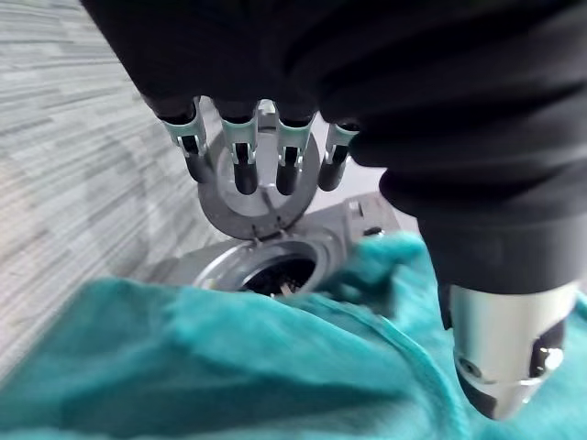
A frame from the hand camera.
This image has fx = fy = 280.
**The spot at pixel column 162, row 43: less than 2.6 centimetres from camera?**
no

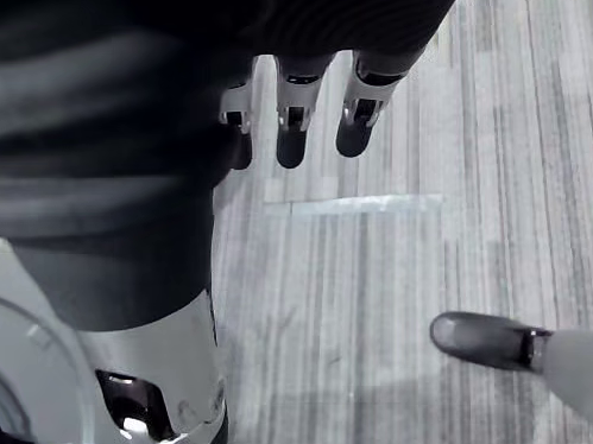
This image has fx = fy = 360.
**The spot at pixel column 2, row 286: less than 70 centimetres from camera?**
yes

